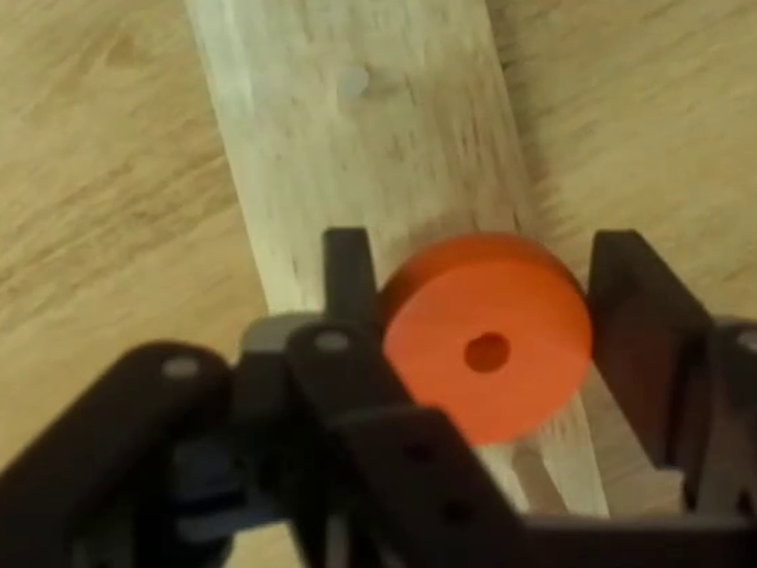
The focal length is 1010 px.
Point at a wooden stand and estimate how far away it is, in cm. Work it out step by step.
Pixel: (363, 17)
Edge pixels: (225, 146), (502, 72)
Span in the image = sqrt((502 - 225)^2 + (146 - 72)^2) = 287 px
Physical span: about 5.0 cm
Distance from the camera = focal length * physical span / span in the image = 1010 * 5.0 / 287 = 17.6 cm
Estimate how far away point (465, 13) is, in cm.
17.1
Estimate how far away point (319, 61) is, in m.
0.175
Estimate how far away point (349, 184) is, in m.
0.175
